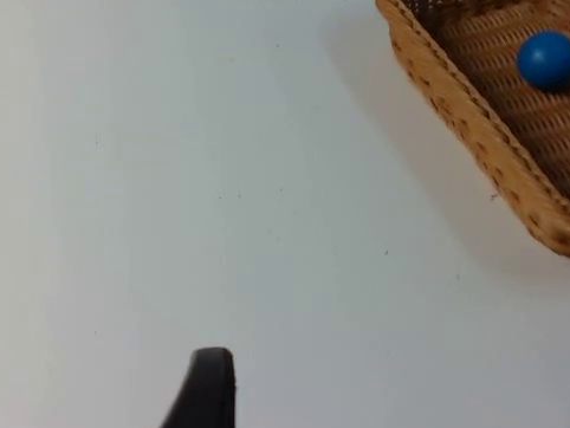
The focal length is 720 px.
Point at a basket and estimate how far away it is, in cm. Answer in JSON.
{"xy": [460, 5], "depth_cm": 64.1}
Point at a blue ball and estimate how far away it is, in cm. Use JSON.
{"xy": [546, 60], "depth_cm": 56.1}
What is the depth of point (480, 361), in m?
0.442
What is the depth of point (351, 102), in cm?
59.2
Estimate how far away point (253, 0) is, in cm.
68.4
